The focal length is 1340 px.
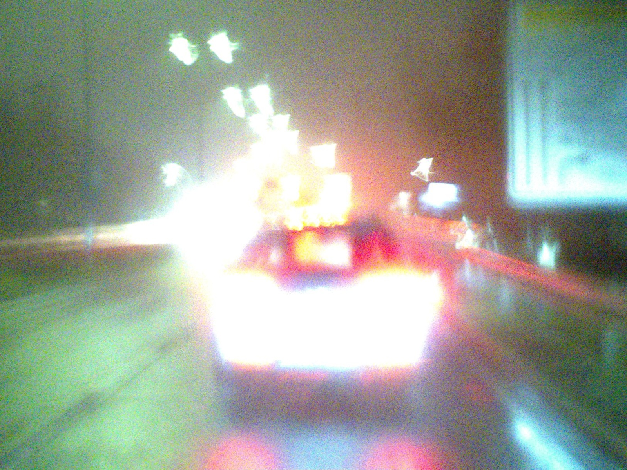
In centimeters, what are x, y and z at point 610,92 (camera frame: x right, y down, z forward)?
(469, -224, 2122)

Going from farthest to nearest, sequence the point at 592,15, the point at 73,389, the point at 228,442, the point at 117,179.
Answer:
the point at 117,179 → the point at 592,15 → the point at 73,389 → the point at 228,442

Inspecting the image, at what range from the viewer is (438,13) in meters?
21.3

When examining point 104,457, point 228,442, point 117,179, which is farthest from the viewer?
point 117,179

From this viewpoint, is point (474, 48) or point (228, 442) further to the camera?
point (474, 48)

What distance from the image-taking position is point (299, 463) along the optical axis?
840 centimetres

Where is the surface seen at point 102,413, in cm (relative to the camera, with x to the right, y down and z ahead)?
(-162, 137, 1033)

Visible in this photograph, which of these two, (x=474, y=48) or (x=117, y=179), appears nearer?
(x=474, y=48)

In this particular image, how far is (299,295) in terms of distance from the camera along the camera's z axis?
9.81 meters

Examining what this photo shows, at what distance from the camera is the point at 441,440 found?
29.6ft

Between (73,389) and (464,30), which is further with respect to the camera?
(464,30)

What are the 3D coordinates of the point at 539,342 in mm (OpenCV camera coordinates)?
(2572, 1214, 15284)

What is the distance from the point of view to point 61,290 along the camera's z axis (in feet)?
88.8

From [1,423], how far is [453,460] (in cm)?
335

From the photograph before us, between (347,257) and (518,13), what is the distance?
12.3 m

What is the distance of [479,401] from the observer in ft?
36.0

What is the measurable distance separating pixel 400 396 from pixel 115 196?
28.7 meters

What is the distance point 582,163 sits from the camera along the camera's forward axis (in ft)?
69.7

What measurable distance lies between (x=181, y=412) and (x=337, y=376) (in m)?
1.52

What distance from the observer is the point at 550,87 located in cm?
2127

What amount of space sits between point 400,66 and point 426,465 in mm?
14009

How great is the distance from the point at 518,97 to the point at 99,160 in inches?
728

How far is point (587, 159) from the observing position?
21.3m
